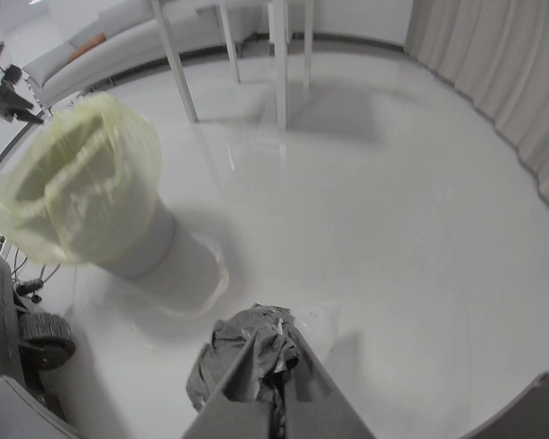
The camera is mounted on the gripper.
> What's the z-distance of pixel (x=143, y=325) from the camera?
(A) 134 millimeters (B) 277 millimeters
(B) 277 millimeters
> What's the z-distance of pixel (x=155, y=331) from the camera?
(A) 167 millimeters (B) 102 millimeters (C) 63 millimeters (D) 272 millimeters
(D) 272 millimeters
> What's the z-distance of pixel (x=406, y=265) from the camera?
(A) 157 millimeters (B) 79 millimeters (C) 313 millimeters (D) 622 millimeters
(C) 313 millimeters
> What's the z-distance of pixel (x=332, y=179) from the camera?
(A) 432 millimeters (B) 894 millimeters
(A) 432 millimeters
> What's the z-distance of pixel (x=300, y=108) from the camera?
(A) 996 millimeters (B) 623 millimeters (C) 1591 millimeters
(B) 623 millimeters
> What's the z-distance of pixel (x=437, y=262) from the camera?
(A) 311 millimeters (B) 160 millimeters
(A) 311 millimeters
